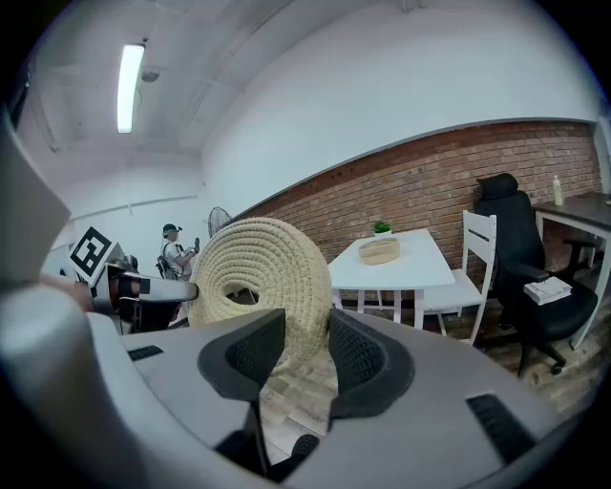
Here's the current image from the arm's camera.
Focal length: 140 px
Q1. distance camera the spot at pixel x=195, y=132
A1. I'd estimate 1.93 metres.

Q2. Straight-line distance, the spot at pixel x=360, y=185 to the spot at pixel x=347, y=205?
A2. approx 0.22 metres

Q3. how about the spot at pixel x=360, y=185, is it farther than 3 metres from the camera
A3. No.

Q4. The spot at pixel x=337, y=216 is how far from the camera?
A4. About 1.37 metres.

Q5. What's the range from the camera to the spot at pixel x=254, y=116?
A5. Around 1.43 metres.

